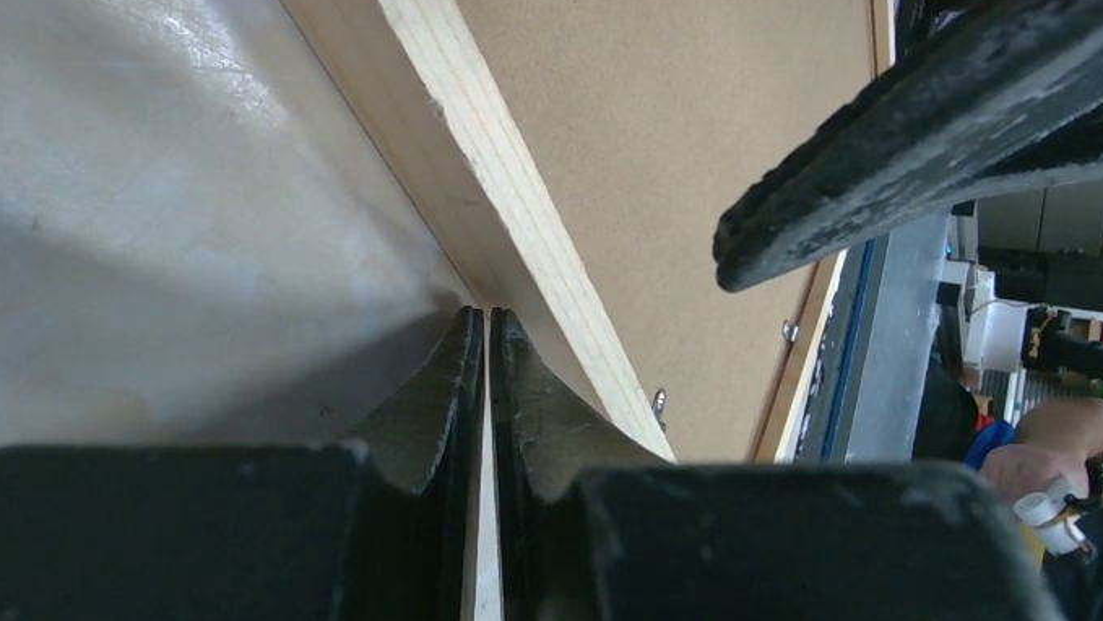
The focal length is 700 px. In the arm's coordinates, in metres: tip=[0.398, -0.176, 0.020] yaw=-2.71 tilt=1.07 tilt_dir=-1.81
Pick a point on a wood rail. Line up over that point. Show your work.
Wood rail: pixel (437, 75)
Spot straight below the gripper: (476, 326)
Gap right in the image ≈ -0.030 m
Gap up in the image ≈ 0.049 m
Image right, in the arm's axes = (cos(yaw), sin(yaw)) = (cos(-2.71), sin(-2.71)) = (-0.908, -0.418)
Image up, in the arm's axes = (-sin(yaw), cos(yaw)) = (0.418, -0.908)
Move = gap right × image right + gap up × image up = -0.030 × (-0.908, -0.418) + 0.049 × (0.418, -0.908) = (0.048, -0.032) m
New position = tip + move = (0.398, -0.176) + (0.048, -0.032) = (0.446, -0.208) m
Length of the move = √(0.048² + (-0.032)²) = 0.058 m
Lined up to begin with (within 0.02 m)? 0.058 ≥ 0.02, so no
